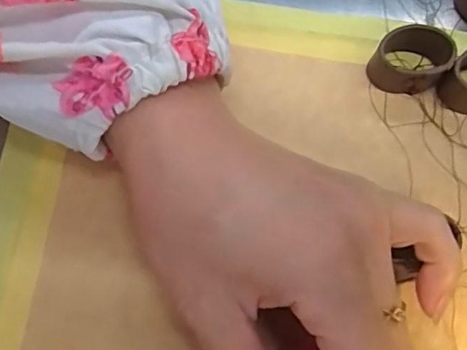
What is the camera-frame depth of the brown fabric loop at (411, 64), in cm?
23.5
